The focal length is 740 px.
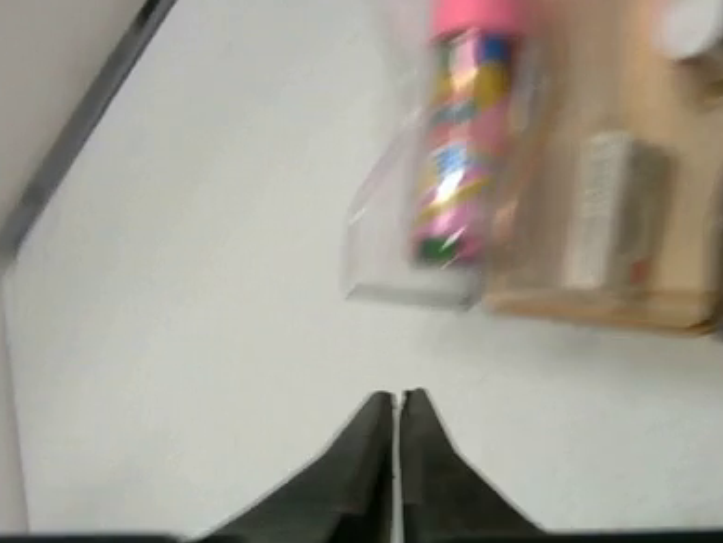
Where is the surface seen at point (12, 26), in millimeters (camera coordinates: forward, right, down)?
(655, -294, -206)

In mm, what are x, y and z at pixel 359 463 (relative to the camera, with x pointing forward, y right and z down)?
(101, 0, 27)

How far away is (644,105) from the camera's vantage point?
0.887ft

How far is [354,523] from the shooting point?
8.1 centimetres

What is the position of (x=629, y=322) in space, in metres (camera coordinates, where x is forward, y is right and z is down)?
(0.260, 0.097, 0.019)

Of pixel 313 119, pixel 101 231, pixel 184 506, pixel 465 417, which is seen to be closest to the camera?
pixel 465 417

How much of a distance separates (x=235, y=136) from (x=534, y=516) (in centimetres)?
33.1

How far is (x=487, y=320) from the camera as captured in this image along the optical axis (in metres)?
0.33

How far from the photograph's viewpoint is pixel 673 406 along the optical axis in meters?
0.26

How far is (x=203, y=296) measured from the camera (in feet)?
1.77

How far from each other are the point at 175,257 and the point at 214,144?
96 mm

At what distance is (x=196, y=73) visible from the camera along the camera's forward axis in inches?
22.35

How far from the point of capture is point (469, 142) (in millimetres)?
283

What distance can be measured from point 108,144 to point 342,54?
1.144ft

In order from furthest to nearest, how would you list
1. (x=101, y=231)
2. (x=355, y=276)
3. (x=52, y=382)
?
(x=52, y=382) → (x=101, y=231) → (x=355, y=276)

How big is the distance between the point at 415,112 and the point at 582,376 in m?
0.16

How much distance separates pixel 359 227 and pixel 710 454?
220mm

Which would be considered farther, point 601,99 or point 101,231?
point 101,231

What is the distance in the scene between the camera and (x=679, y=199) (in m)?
0.26

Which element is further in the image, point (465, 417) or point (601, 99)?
point (465, 417)

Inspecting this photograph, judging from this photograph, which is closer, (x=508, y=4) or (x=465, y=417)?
(x=508, y=4)

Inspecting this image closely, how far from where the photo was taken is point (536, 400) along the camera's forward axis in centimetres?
30.7
